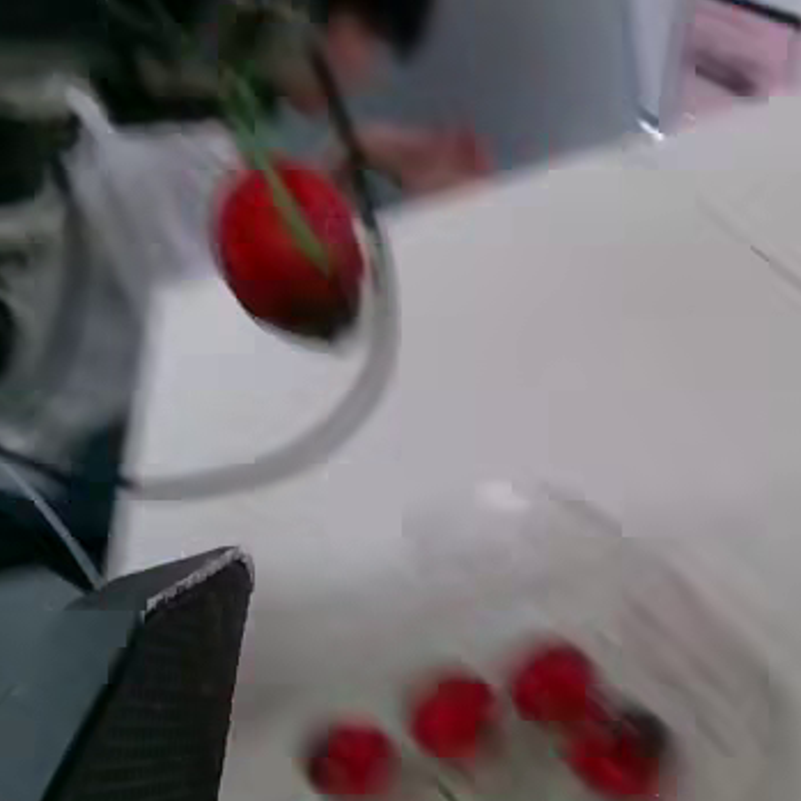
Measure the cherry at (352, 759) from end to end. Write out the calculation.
Actual span ≈ 3.0 cm
Edge pixels: (308, 759), (395, 759)
Apparent span = 395 - 308 = 87 px
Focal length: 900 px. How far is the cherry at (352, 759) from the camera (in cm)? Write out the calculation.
Distance from the camera = focal length * actual span / apparent span = 900 * 3.0 / 87 = 31.0 cm
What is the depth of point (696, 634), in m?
0.320
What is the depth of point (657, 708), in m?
0.302
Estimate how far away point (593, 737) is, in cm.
28.6
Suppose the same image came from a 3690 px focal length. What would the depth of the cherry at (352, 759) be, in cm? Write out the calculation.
Distance from the camera = focal length * actual span / apparent span = 3690 * 3.0 / 87 = 127.2 cm
